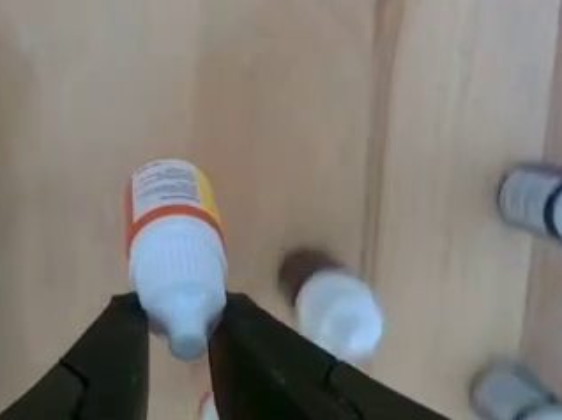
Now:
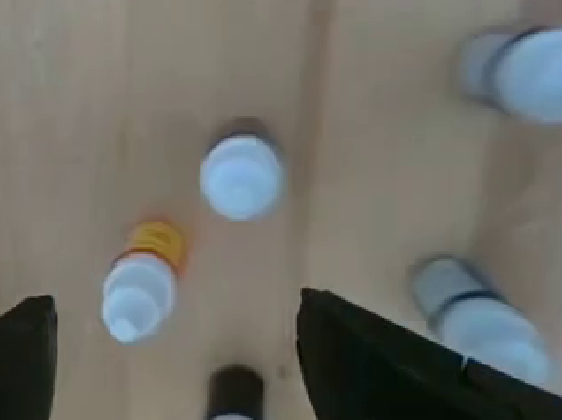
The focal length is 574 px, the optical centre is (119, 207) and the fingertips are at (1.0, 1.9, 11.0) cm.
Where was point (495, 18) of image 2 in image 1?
[524, 157]
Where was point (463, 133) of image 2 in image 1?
[507, 253]
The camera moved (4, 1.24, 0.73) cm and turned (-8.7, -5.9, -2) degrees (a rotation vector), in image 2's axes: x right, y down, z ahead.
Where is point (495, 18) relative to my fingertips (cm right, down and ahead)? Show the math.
Match in image 1: (524, 157)
Lens distortion: small
With the camera's turn undone = (524, 157) rotated by (8.7, 5.9, 2) degrees = (635, 76)
Disparity in x = 635 - 495 = 140 px
Pixels from centre = 635 - 119 = 516 px
Depth = (focal length * move right - pixels from centre * move ahead) / disparity = (574 * 4 - 516 * 0.73) / 140 = (2296 - 376.68) / 140 = 1919.32 / 140 = 13.7 cm
Right of the camera: about 9.1 cm
Down from the camera: about -4.6 cm
From the fingertips = (right, down, depth) - fingertips = (9.1, -4.6, 13.7) - (1.0, 1.9, 11.0) = (8.1, -6.5, 2.7) cm
If I closed now, would that point be between the fingertips? no
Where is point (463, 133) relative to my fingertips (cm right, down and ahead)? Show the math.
Match in image 1: (507, 253)
Lens distortion: small
With the camera's turn undone = (507, 253) rotated by (8.7, 5.9, 2) degrees = (598, 181)
Disparity in x = 598 - 463 = 135 px
Pixels from centre = 598 - 119 = 479 px
Depth = (focal length * move right - pixels from centre * move ahead) / disparity = (574 * 4 - 479 * 0.73) / 135 = (2296 - 349.67) / 135 = 1946.33 / 135 = 14.4 cm
Right of the camera = (x - centre x) * depth / focal length = (463 - 119) * 14.4 / 574 = 8.6 cm
Down from the camera = (y - centre y) * depth / focal length = (133 - 207) * 14.4 / 574 = -1.9 cm
From the fingertips = (right, down, depth) - fingertips = (8.6, -1.9, 14.4) - (1.0, 1.9, 11.0) = (7.6, -3.8, 3.4) cm
If I closed now, would that point be between the fingertips? no
